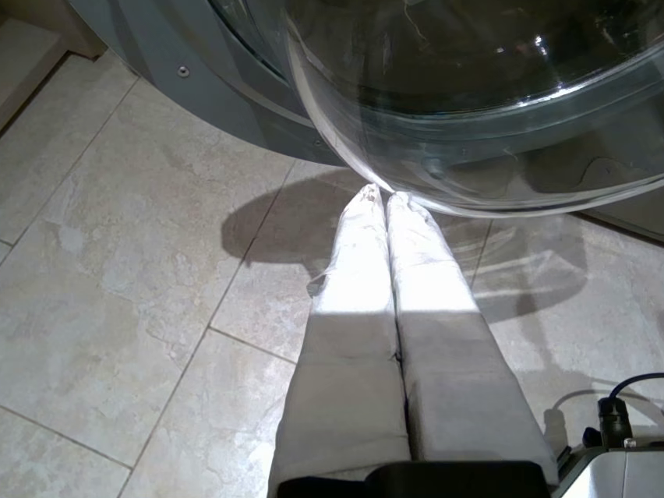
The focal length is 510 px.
How far off is pixel (36, 312) from whoever took this picture? Use meters.
0.817 meters.
Please compare pixel (220, 229) and pixel (105, 452) and say which is nearer to the camera.
Pixel (105, 452).
distance from camera to pixel (58, 446)? Use meters.
0.736 meters.
Less than 0.46 meters from the camera: is that where pixel (213, 316) is? True or false?
False.
depth of pixel (11, 243)
Use meters.
0.867 meters.
Depth of pixel (344, 178) from the viewer? Use meters.
0.888 meters.
Measure pixel (36, 312) to pixel (344, 178), straight line. Use meters.
0.554 meters.
